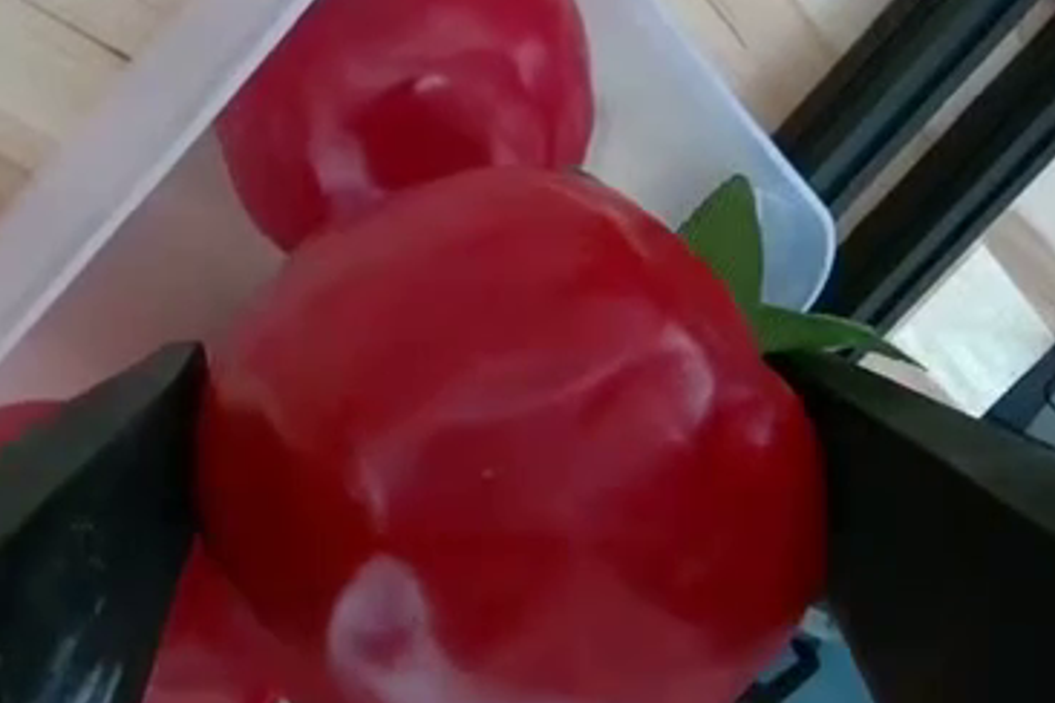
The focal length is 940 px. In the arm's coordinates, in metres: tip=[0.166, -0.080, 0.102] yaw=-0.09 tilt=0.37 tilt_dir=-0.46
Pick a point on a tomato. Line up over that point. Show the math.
Tomato: at (511, 459)
Where the gripper would land: (489, 386)
Error right in the picture ≈ -0.010 m, ignoring height (the point only appears right of the landing spot because of the viewpoint)
Error up in the picture ≈ 0.013 m, ignoring height (the point only appears below the landing spot because of the viewpoint)
Picture right, in the arm's axes = (cos(yaw), sin(yaw)) = (cos(-0.09), sin(-0.09)) = (0.996, -0.090)
Picture up, in the arm's axes = (-sin(yaw), cos(yaw)) = (0.090, 0.996)
Move = error right * picture right + error up * picture up = -0.010 * (0.996, -0.090) + 0.013 * (0.090, 0.996) = (-0.009, 0.014) m
New position = tip + move = (0.166, -0.080) + (-0.009, 0.014) = (0.157, -0.066) m
Length of the move = sqrt((-0.009)^2 + 0.014^2) = 0.017 m
Lined up already (within 0.02 m)? 0.017 < 0.02, so yes
